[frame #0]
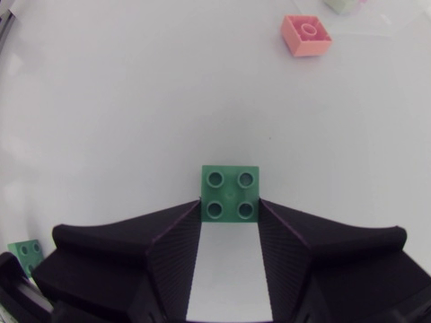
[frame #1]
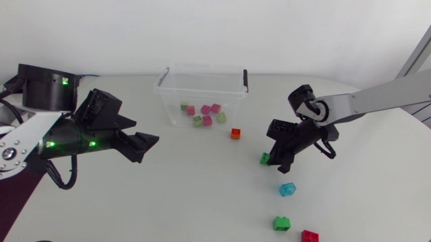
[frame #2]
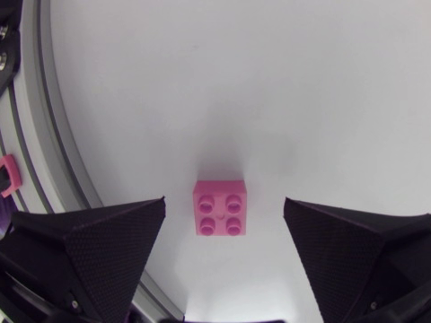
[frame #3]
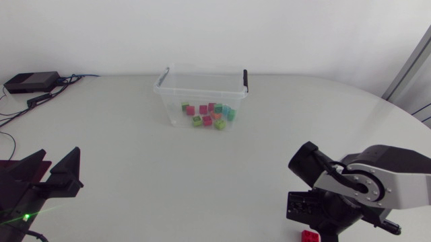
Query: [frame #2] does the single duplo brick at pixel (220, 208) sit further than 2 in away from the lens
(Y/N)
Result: Y
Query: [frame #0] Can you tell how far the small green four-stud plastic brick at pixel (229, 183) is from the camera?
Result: 4.2 in
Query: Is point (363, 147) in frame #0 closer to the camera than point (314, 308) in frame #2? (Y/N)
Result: Y
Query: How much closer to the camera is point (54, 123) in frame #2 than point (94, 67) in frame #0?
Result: 1.3 in
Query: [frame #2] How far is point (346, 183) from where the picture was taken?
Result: 5.2 in
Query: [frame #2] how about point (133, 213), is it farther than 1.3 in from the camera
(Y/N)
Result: Y
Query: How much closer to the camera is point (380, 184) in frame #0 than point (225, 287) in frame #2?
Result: 1.6 in
